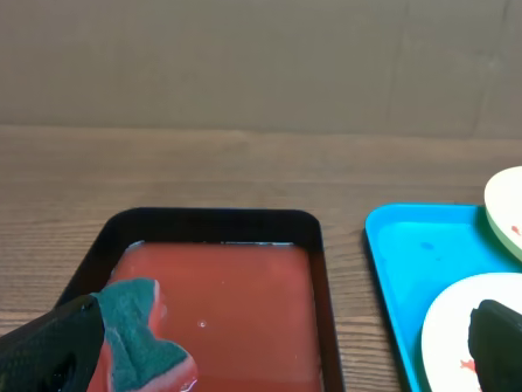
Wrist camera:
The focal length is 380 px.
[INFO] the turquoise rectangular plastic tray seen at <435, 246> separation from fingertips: 314 mm
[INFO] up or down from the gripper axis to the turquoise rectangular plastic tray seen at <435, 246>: down
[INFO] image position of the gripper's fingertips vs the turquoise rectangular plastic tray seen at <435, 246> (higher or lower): lower
